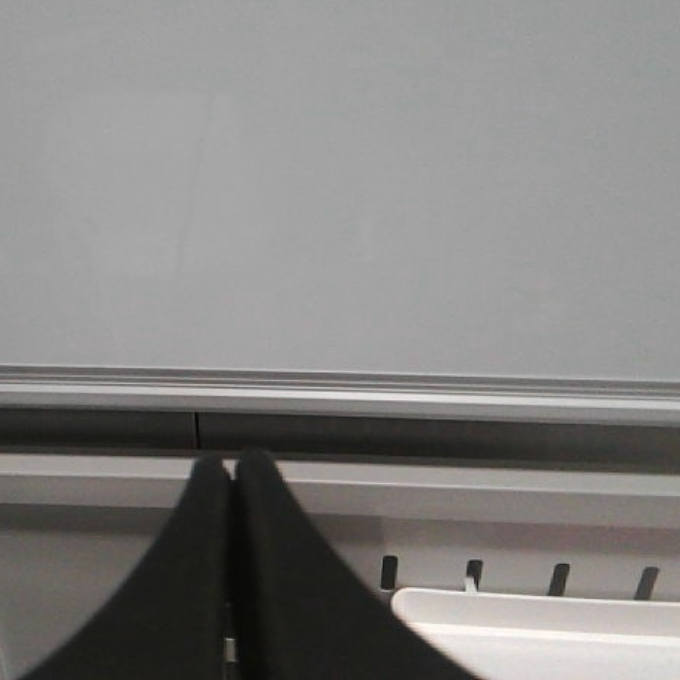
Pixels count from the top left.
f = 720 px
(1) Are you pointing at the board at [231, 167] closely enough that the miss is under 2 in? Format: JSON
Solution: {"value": true}
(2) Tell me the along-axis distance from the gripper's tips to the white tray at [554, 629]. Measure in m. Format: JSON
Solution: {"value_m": 0.183}
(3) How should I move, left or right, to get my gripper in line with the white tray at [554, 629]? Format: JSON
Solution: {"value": "right"}
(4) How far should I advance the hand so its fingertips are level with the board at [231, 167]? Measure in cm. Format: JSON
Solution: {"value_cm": 17.4}
